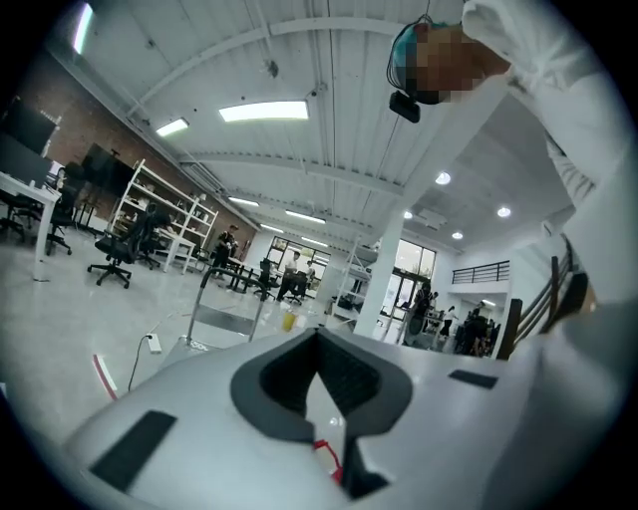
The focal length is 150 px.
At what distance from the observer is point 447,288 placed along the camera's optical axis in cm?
514.5

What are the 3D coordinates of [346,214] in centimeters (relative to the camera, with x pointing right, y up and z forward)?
(69.4, 106.1, 372.3)

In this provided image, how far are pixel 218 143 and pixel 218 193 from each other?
6.934 feet

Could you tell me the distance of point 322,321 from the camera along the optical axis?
3821 millimetres

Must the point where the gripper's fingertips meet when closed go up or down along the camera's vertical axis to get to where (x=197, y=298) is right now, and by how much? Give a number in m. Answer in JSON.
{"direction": "down", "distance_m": 0.256}

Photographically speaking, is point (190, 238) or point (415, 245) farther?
point (415, 245)

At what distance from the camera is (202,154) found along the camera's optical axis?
8.236ft

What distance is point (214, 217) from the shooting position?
4.205 m

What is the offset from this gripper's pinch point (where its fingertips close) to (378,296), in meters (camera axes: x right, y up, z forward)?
(0.909, -0.571, 2.095)

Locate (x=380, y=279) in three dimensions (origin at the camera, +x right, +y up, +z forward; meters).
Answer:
(0.959, -0.365, 2.250)

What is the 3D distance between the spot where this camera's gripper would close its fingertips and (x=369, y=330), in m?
2.413

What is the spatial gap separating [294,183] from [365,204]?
1.570 metres

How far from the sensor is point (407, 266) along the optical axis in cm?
543.0

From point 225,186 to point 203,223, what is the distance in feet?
4.354

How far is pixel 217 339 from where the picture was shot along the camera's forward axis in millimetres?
1339

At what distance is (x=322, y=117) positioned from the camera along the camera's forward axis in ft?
4.647

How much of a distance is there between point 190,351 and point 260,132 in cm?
278.6

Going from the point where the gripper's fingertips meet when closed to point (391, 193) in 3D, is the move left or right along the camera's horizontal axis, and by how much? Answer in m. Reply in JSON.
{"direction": "right", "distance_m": 1.104}

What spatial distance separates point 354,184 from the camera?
7.223 feet

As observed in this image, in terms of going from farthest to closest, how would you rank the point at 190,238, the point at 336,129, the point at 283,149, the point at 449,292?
the point at 449,292 → the point at 190,238 → the point at 283,149 → the point at 336,129

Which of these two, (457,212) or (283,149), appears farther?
(457,212)

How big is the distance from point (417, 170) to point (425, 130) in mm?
571

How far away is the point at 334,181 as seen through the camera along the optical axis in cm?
260.5

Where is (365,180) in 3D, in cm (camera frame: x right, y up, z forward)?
(71.8, 117.5, 214.3)

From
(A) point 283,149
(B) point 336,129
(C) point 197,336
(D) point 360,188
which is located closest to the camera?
(C) point 197,336

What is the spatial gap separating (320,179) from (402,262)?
15.000 ft

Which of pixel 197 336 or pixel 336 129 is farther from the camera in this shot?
pixel 336 129
